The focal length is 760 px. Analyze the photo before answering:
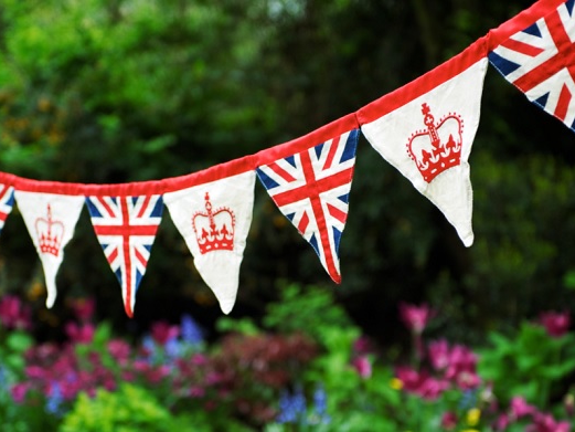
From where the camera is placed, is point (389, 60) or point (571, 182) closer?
point (571, 182)

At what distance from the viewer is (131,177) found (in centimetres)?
543

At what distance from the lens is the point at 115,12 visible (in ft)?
22.8

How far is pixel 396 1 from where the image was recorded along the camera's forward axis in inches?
238

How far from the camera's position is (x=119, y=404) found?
11.0 feet

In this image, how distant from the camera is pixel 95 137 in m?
5.32

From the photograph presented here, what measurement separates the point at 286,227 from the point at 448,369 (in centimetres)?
237

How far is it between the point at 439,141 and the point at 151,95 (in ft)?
14.2

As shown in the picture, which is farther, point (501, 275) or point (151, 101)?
point (151, 101)

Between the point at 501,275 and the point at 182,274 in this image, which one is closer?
the point at 501,275

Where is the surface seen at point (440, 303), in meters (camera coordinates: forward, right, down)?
(4.86, 0.97, 0.55)

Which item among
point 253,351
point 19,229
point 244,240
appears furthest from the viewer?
point 19,229

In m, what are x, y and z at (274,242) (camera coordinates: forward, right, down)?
(5.69, -0.10, 0.20)

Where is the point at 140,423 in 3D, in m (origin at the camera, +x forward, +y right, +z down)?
(3.33, -0.64, 0.91)

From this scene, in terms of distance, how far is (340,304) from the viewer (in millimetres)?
5910

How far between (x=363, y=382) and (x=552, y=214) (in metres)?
1.54

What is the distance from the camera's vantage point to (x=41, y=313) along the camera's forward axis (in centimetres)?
535

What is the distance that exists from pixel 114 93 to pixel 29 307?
178 centimetres

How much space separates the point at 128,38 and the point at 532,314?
11.6 feet

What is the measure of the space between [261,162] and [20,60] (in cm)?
401

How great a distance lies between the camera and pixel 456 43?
5.38m

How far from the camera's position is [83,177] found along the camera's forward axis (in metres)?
5.33

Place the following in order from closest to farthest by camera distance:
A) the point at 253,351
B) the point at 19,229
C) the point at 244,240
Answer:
the point at 244,240 → the point at 253,351 → the point at 19,229
